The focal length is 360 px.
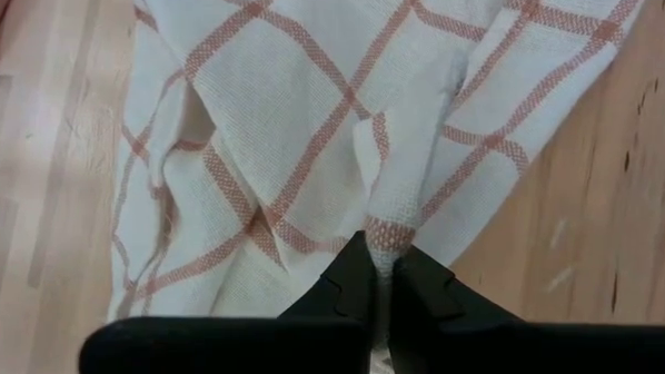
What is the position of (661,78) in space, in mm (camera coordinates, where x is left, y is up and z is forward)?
(-136, 45, 148)

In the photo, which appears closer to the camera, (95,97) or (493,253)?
(493,253)

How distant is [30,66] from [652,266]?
42.0 centimetres

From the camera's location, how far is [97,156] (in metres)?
0.25

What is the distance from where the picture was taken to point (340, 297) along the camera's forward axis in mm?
66

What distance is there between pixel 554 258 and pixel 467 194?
0.05m

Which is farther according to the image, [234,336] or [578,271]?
[578,271]

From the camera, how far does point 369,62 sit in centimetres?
18.1

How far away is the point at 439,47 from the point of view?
173mm

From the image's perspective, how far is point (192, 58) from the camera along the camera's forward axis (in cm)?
17.1

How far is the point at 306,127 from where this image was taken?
0.17 meters

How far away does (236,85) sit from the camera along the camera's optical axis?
17.1 centimetres

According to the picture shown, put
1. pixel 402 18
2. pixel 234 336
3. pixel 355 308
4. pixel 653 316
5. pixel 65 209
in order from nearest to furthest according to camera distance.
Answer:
1. pixel 234 336
2. pixel 355 308
3. pixel 653 316
4. pixel 402 18
5. pixel 65 209

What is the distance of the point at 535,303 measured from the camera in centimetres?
15.5

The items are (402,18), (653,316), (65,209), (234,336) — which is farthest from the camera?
(65,209)

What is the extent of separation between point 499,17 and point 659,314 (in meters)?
0.14

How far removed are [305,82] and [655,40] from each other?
5.94 inches

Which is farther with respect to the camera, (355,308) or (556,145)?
(556,145)

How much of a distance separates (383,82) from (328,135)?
38mm

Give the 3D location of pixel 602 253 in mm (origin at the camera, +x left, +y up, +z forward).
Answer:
(-112, -28, 149)

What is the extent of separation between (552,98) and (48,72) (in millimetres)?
345

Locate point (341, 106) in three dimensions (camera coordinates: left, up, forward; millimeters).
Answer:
(-5, 39, 177)

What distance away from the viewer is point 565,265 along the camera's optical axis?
0.500 feet
